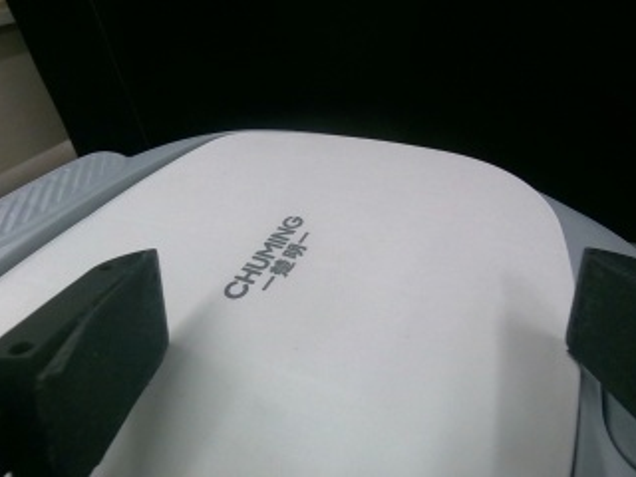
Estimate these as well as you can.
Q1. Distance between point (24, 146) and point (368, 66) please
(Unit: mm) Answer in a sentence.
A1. The direct distance between point (24, 146) and point (368, 66) works out to 1295 millimeters.

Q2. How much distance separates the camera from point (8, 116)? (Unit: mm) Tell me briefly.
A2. The depth of point (8, 116) is 1496 millimeters.

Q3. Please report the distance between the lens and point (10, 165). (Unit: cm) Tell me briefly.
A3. In camera coordinates, point (10, 165) has a depth of 155.7 centimeters.

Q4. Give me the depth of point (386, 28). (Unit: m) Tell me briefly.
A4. Point (386, 28) has a depth from the camera of 1.035 meters.

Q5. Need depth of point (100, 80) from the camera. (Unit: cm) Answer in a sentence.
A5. From the viewpoint of this photo, point (100, 80) is 139.3 centimeters away.

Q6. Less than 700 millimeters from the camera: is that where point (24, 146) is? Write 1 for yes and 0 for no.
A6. 0

